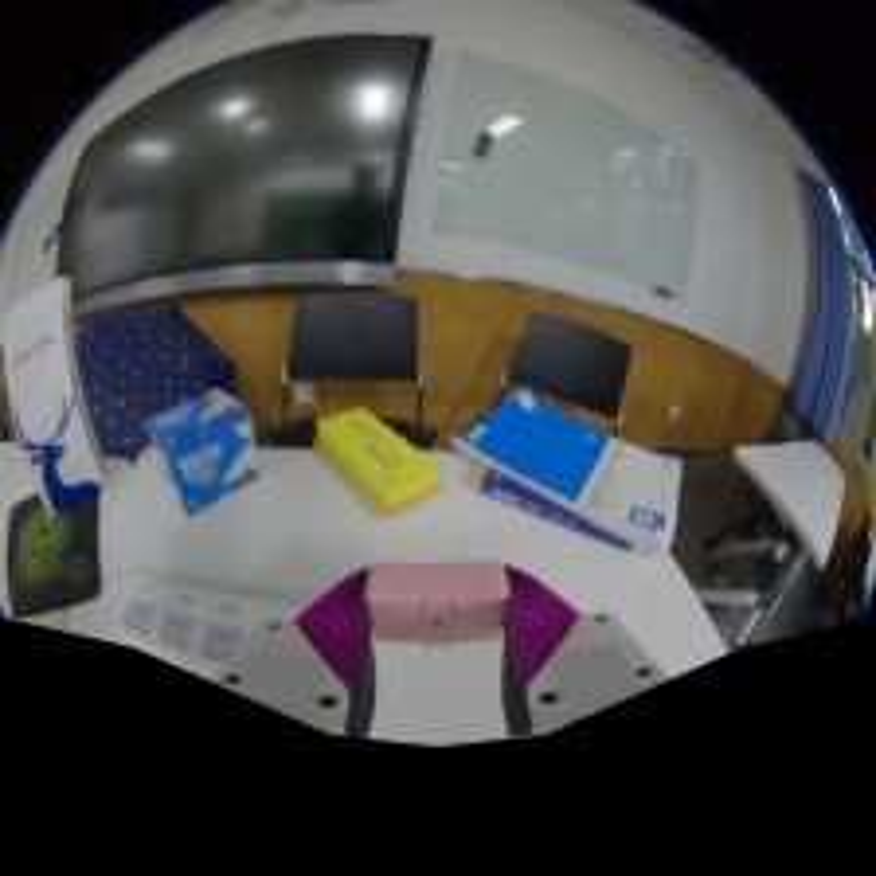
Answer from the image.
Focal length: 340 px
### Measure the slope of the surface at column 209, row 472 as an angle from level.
~89°

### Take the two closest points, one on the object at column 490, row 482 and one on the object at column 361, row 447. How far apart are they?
~5.3 cm

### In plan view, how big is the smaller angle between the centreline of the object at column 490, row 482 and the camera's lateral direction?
~29°

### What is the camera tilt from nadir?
~58°

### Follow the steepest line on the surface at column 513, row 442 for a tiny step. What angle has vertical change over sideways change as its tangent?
~6°

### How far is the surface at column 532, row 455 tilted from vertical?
~87°

